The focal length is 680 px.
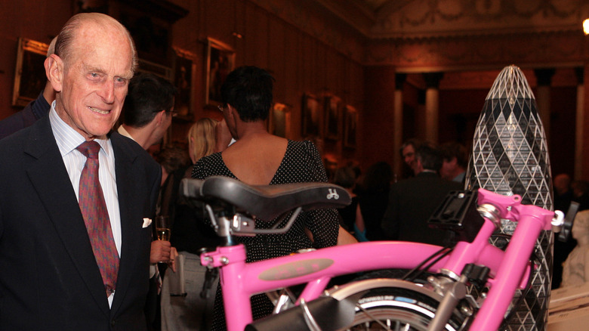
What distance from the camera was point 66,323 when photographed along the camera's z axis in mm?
1796

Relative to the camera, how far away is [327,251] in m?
1.55

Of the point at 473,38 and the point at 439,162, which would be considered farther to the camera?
the point at 473,38

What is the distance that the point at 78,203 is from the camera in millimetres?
1866

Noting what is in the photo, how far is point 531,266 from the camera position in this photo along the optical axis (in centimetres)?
183

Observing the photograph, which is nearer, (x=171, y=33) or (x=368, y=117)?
(x=171, y=33)

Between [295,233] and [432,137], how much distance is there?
62.1 ft

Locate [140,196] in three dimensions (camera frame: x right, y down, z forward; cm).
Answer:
(-48, 10, 211)

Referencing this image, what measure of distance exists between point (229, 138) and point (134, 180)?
248 centimetres

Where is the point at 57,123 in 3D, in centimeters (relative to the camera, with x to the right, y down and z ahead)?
(-70, -12, 201)

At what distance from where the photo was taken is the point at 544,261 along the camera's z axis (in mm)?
2172

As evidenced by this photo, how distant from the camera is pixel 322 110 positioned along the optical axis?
695 inches

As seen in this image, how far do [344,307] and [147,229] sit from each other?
2.79 feet

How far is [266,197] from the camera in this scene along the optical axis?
1.42 metres

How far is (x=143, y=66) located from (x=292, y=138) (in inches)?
268

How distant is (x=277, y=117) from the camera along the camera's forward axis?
48.3 ft

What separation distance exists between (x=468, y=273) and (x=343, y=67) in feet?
58.4

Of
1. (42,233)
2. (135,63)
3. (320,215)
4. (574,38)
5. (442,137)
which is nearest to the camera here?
(42,233)

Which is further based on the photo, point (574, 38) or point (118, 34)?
point (574, 38)

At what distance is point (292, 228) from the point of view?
2.78 meters

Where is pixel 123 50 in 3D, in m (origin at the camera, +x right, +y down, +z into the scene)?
(-0.51, -0.34, 2.02)

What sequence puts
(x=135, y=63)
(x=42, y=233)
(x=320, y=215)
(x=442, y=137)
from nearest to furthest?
1. (x=42, y=233)
2. (x=135, y=63)
3. (x=320, y=215)
4. (x=442, y=137)

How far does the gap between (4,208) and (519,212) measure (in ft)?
4.38
